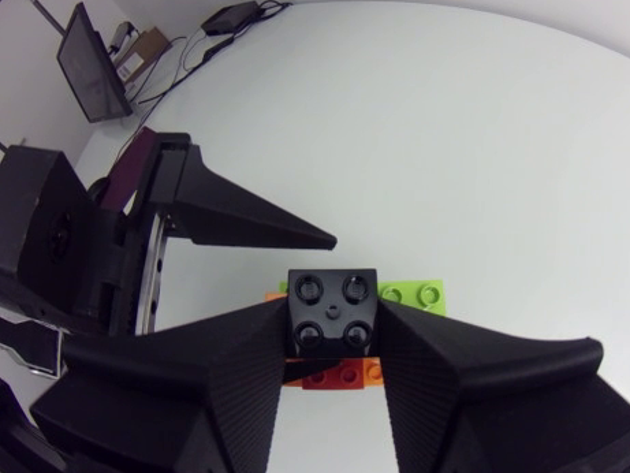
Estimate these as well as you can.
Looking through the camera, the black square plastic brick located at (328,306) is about 10.4 centimeters away.
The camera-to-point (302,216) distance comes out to 36.1 centimeters.
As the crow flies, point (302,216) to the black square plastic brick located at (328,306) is 26.2 centimeters.
